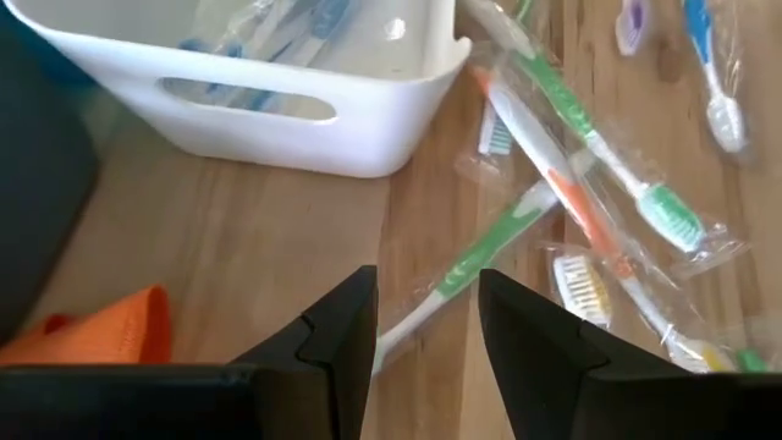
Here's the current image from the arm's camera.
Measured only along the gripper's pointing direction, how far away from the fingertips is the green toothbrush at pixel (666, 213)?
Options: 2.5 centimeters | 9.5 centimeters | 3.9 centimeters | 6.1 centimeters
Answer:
6.1 centimeters
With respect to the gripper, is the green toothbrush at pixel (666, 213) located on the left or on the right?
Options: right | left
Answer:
right
